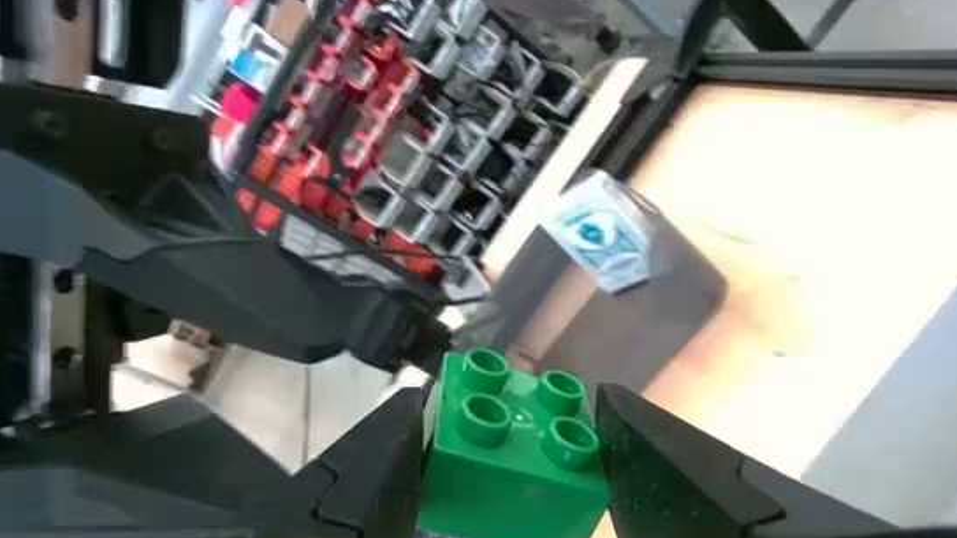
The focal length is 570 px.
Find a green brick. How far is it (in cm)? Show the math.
Position in the image: (511, 449)
Edge pixels: (433, 436), (604, 477)
Size in pixels = sqrt((604 - 433)^2 + (477 - 436)^2) = 176 px
Physical size ≈ 2.9 cm
Depth = focal length * physical size / size in pixels = 570 * 2.9 / 176 = 9.4 cm
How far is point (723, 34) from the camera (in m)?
0.511
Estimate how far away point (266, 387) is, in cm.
458.6
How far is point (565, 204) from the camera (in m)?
0.435
